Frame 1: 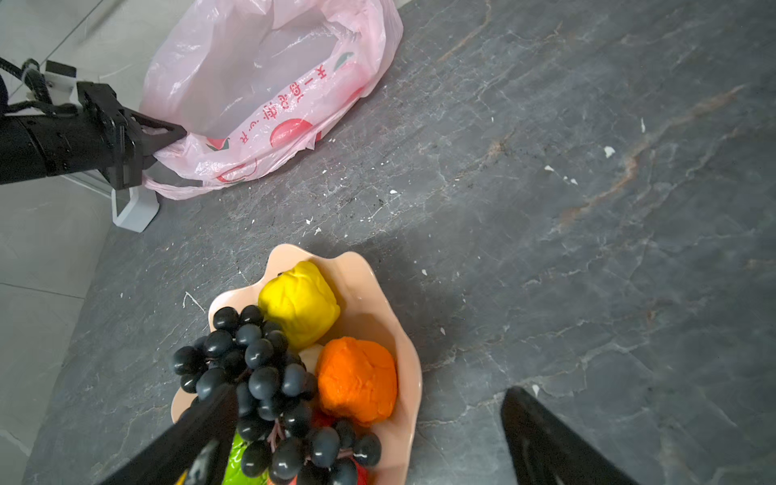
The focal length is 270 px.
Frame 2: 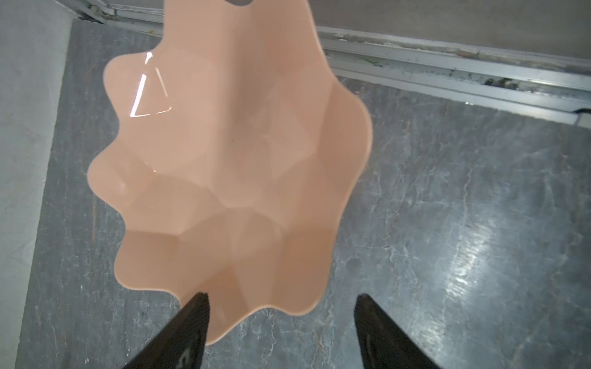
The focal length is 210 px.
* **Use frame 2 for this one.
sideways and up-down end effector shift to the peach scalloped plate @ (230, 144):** Left 5.3 cm, up 2.5 cm
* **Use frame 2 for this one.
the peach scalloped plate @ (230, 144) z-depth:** 21.9 cm
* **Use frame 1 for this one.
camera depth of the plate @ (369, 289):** 24.3 cm
